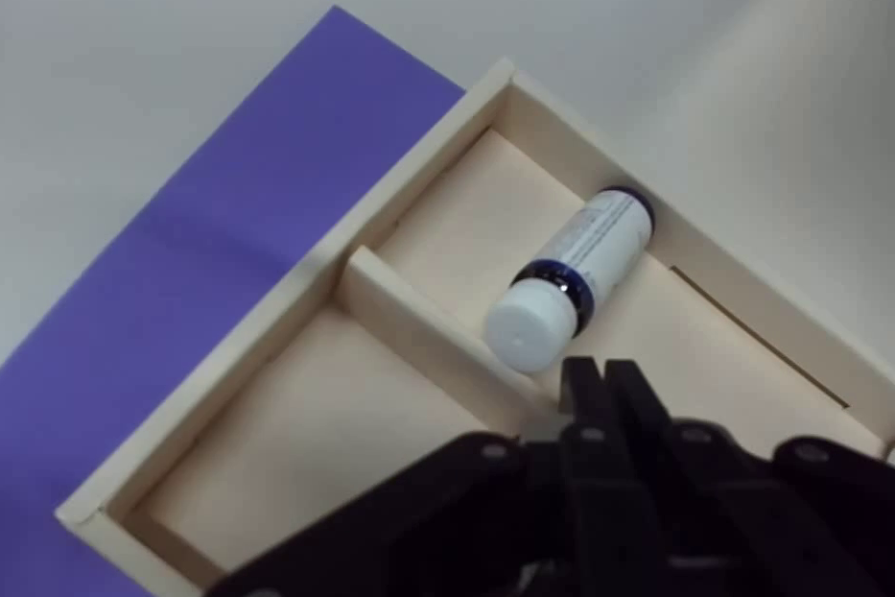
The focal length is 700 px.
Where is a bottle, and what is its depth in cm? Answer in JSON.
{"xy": [577, 269], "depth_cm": 19.4}
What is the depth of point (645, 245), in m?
0.232
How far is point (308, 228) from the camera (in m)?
0.215
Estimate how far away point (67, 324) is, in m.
0.185
